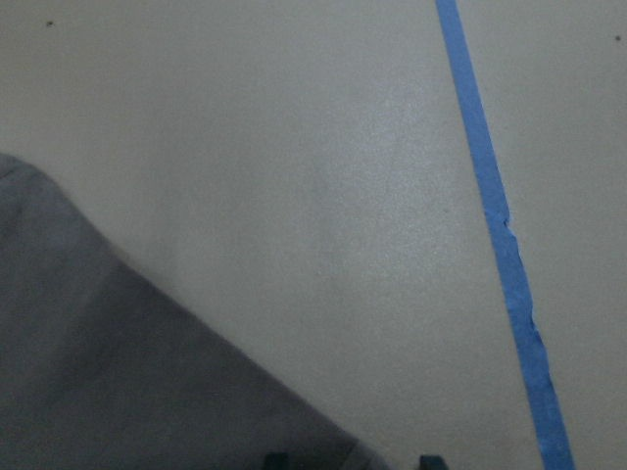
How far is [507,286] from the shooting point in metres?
0.175

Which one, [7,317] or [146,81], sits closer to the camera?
[7,317]

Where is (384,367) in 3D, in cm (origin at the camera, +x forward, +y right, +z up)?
(16.7, 2.6, -5.0)

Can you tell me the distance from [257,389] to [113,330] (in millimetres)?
63

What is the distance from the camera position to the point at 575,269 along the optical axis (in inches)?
6.92

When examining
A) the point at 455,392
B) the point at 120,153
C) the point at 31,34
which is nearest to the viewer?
the point at 455,392

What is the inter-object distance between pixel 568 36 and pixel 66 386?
274mm

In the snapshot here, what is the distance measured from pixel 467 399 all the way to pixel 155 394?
114 millimetres

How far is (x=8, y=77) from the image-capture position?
24.1 cm

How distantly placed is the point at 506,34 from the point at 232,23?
0.141 meters

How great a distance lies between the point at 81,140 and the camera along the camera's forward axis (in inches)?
8.66

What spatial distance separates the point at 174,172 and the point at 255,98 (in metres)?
0.054

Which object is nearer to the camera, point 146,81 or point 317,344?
point 317,344

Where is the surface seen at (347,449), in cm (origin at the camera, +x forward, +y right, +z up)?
(15.6, 1.1, -7.5)

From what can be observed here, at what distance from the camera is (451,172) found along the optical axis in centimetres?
19.7

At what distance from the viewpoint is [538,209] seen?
0.187 m

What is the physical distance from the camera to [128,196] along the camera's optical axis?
20.5 cm

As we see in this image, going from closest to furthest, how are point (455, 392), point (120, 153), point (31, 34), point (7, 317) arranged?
point (455, 392)
point (7, 317)
point (120, 153)
point (31, 34)

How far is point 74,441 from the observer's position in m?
0.165

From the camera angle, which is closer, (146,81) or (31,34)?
(146,81)

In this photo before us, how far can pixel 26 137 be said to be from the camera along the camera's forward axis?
0.224m

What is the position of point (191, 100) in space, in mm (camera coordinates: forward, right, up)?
(224, -61, 66)

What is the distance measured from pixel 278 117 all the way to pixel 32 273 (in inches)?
5.06
